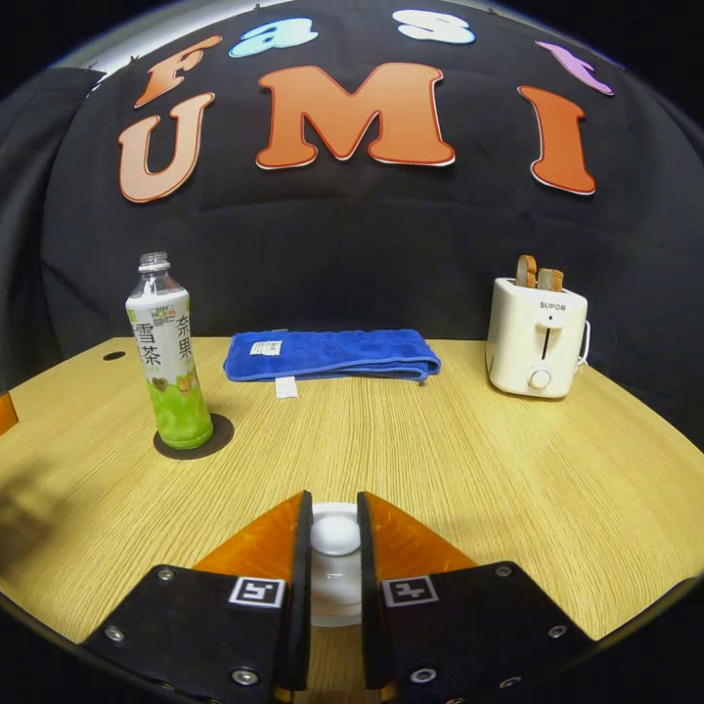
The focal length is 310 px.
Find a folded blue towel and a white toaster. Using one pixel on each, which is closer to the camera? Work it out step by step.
Folded blue towel: pixel (328, 354), depth: about 52.4 cm
White toaster: pixel (536, 335), depth: about 34.9 cm
Depths: 34.9 < 52.4
Closer to the camera: white toaster
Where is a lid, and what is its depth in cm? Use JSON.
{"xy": [334, 535], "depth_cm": 11.7}
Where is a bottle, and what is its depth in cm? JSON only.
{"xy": [169, 352], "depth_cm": 26.7}
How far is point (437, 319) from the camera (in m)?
0.601
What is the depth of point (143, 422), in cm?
35.0
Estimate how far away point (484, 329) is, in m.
0.592
